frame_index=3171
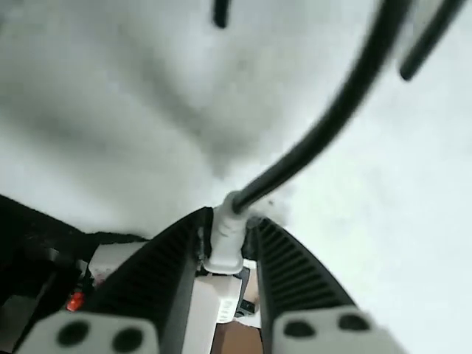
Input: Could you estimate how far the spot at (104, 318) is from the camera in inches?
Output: 3 inches
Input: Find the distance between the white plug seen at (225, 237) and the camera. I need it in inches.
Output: 5 inches
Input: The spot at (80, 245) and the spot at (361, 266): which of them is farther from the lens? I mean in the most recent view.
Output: The spot at (80, 245)
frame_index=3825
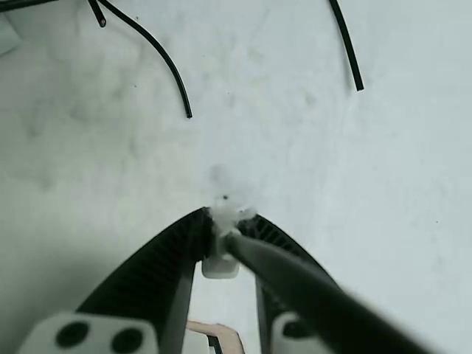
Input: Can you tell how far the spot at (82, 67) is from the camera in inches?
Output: 9 inches
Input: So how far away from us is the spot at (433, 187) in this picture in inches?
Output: 11 inches
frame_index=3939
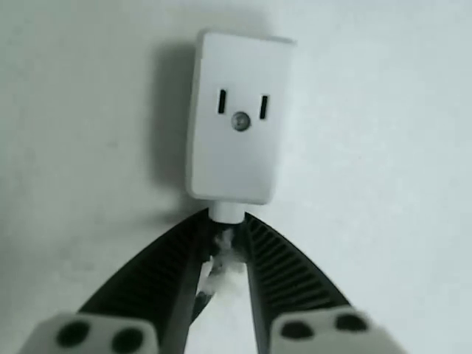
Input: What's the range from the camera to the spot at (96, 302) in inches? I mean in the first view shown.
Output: 3 inches
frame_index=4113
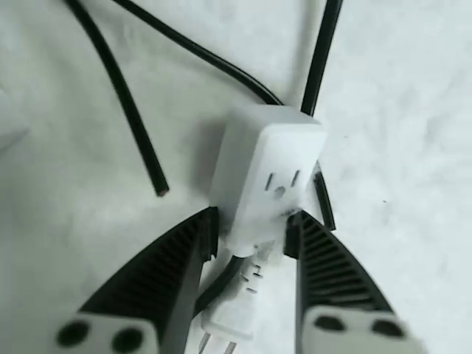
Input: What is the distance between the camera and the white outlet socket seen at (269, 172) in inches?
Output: 4 inches
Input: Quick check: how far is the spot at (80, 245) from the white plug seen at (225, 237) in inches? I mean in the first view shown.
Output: 5 inches
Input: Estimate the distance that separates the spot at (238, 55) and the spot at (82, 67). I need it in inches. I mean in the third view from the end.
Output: 4 inches
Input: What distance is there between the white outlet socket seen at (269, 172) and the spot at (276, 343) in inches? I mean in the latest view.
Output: 4 inches
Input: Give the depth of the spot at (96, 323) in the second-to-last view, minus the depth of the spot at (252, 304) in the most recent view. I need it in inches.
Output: -3 inches
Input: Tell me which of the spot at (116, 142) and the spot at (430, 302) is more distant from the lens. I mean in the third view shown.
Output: The spot at (430, 302)
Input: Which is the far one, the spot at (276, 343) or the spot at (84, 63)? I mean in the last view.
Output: The spot at (276, 343)
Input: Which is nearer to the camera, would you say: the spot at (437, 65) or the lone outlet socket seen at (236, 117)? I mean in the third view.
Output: The lone outlet socket seen at (236, 117)
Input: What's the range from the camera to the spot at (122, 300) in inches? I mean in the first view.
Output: 3 inches
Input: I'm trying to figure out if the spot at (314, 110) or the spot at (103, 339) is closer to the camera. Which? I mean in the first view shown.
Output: The spot at (103, 339)
